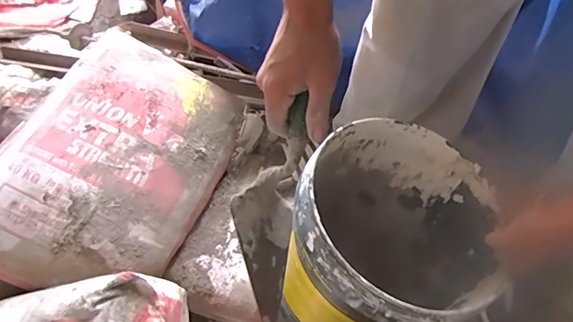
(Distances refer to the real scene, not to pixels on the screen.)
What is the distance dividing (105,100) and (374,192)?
1.901 ft

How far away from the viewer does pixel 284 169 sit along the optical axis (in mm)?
474

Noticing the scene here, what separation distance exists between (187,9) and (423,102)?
0.620m

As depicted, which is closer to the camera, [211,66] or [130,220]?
[130,220]

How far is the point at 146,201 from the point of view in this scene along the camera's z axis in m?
0.840

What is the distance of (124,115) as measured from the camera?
90.9 centimetres

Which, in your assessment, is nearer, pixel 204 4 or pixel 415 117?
pixel 415 117

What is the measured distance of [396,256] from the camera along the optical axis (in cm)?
80.8

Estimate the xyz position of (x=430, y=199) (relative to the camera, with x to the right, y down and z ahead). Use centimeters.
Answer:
(25.0, 6.8, 75.1)

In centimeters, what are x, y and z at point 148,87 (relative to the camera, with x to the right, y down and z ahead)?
(-29.4, -15.7, 95.0)

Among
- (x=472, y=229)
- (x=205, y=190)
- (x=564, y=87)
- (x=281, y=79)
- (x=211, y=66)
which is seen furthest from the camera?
(x=211, y=66)

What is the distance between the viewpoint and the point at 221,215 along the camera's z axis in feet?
3.055

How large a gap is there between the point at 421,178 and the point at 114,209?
21.88 inches

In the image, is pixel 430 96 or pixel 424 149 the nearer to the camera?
pixel 424 149

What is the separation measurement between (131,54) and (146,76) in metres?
0.068

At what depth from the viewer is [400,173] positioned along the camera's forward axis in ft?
2.490

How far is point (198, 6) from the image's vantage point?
1065 millimetres

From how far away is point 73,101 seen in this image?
922mm

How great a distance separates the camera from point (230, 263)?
0.855 m

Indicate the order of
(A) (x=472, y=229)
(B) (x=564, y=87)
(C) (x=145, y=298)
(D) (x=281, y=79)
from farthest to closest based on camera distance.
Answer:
(B) (x=564, y=87) → (A) (x=472, y=229) → (C) (x=145, y=298) → (D) (x=281, y=79)

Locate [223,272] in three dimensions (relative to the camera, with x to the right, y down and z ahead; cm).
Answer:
(-12.2, 21.8, 84.7)

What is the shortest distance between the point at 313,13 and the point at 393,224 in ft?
1.632

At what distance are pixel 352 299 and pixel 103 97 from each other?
0.683 meters
